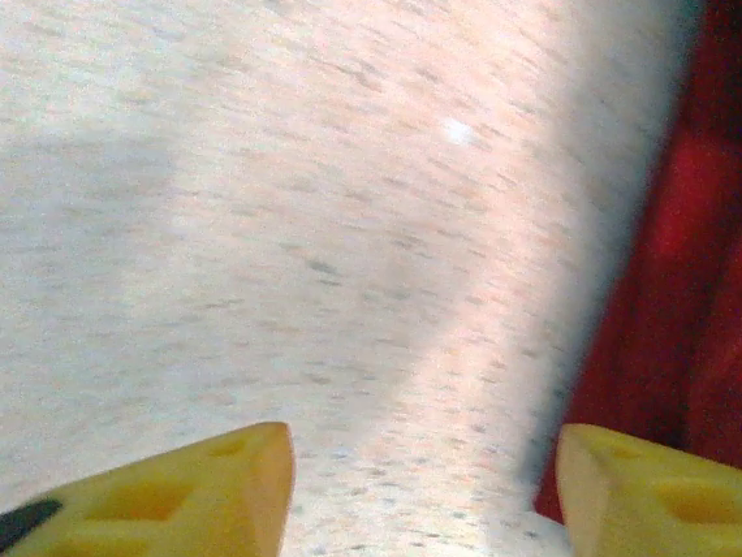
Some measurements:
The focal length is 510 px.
Question: Which direction and how far sideways to align the fingertips with the cloth near x=669, y=384?
Answer: Best guess: 72 mm to the right.

Question: What distance along the pointing axis separates the jaws from the cloth near x=669, y=384?
Answer: It's 50 mm.

